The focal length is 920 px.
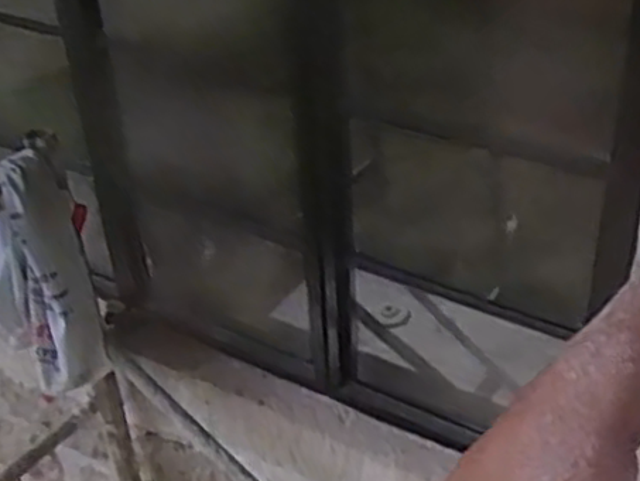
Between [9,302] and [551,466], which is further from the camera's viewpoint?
[9,302]

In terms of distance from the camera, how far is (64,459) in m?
1.701

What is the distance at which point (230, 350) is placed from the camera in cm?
138.8

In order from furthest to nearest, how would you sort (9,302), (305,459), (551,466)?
(305,459) → (9,302) → (551,466)

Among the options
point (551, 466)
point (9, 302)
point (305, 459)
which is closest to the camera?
point (551, 466)

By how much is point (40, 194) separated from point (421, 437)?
59.7 cm

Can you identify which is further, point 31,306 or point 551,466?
point 31,306

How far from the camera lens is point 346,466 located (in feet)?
4.129

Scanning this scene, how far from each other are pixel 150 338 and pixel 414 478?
1.432 ft

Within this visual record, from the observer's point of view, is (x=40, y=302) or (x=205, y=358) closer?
(x=40, y=302)

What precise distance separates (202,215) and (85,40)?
0.308 m

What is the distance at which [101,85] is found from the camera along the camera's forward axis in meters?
1.311

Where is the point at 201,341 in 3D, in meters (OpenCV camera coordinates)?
(-0.177, 0.151, 1.381)

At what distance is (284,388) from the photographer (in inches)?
52.26

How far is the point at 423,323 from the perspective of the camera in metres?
1.995

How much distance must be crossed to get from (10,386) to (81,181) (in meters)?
0.473

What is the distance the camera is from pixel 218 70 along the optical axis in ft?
4.157

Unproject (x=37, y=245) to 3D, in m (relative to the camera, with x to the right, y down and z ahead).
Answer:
(-0.348, 0.006, 1.146)

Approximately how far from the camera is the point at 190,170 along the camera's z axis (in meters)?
1.255

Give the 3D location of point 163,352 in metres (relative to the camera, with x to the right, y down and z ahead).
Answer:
(-0.229, 0.164, 1.358)

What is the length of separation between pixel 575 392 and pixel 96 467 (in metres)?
1.470

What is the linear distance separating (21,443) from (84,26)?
2.871 ft

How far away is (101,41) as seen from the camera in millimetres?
1204
